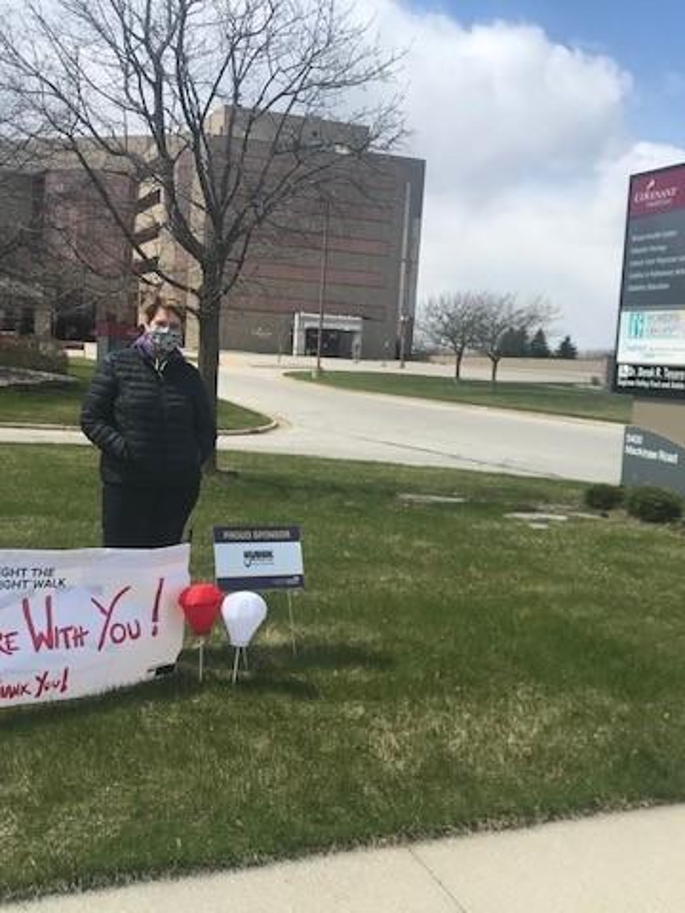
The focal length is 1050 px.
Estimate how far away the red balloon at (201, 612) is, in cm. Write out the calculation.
Endpoints: (201, 582), (201, 636)
Physical size ≈ 25.1 cm
Apparent size = 636 − 582 = 54 px
Distance = focal length × physical size / apparent size = 1050 × 25.1 / 54 = 488.1 cm
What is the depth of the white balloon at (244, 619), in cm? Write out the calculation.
Endpoints: (244, 590), (244, 648)
Physical size ≈ 26.6 cm
Apparent size = 648 − 590 = 58 px
Distance = focal length × physical size / apparent size = 1050 × 26.6 / 58 = 481.6 cm
